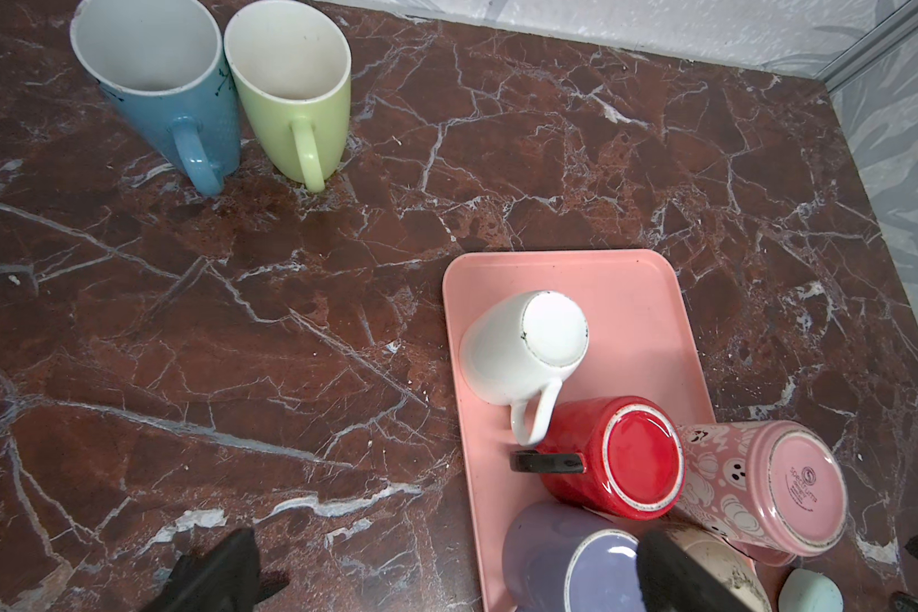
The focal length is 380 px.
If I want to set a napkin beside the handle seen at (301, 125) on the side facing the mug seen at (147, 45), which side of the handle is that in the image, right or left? left
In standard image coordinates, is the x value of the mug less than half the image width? yes
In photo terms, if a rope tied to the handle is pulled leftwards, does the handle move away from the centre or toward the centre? away from the centre
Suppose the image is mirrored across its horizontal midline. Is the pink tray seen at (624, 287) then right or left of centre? right
